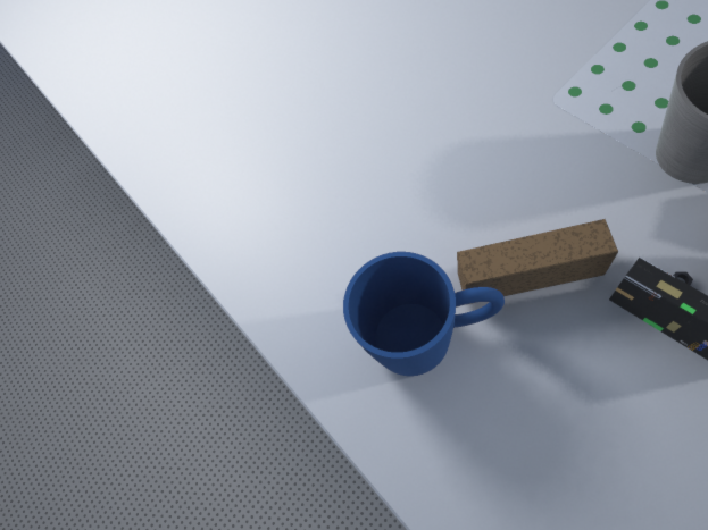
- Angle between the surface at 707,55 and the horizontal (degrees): 82
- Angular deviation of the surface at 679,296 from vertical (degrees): 90
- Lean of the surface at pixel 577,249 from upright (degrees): 90
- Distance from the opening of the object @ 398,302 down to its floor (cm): 8.1
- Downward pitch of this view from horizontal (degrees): 63
